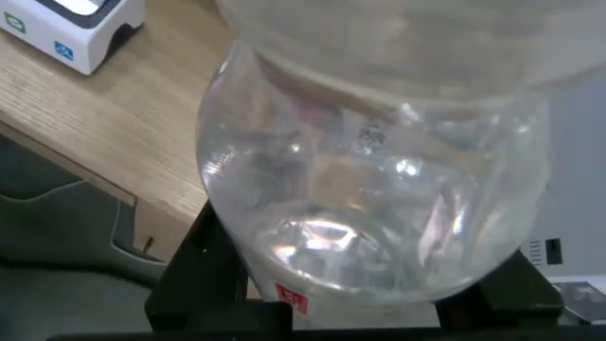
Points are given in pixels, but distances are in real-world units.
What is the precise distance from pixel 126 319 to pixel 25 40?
76.2 centimetres

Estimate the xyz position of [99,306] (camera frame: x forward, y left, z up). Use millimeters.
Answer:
(808, 542, -367)

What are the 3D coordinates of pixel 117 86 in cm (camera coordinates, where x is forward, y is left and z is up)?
(34.4, 21.0, 9.3)

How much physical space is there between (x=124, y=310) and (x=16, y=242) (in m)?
0.306

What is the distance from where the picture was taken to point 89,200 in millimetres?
813

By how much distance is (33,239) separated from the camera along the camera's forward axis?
73.9 centimetres

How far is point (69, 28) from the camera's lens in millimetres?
296

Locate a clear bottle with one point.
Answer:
(380, 189)

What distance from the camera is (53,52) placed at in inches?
12.47

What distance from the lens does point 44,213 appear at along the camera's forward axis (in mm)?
762

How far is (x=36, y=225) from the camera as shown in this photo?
0.749m

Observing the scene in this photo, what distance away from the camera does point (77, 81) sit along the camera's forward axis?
0.329m

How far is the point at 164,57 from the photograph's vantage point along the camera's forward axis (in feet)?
1.243

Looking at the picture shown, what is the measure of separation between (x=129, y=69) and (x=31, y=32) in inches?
3.46
